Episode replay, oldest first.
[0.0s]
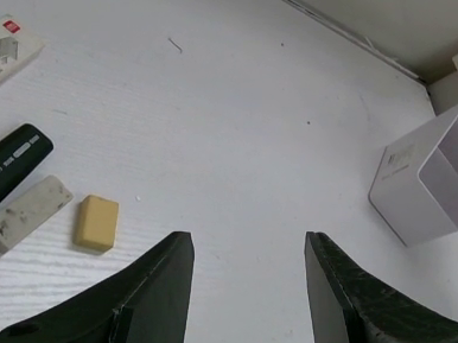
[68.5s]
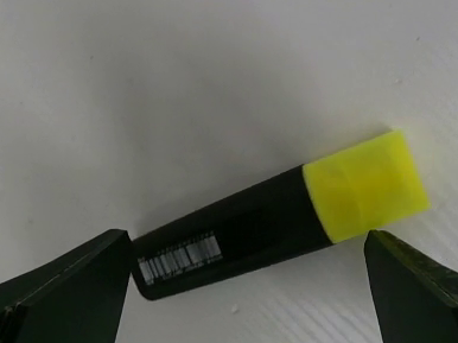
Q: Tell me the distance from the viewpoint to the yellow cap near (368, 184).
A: approx. 14.0cm
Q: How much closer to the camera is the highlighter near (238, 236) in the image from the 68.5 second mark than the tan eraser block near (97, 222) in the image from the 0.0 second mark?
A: 14.8cm
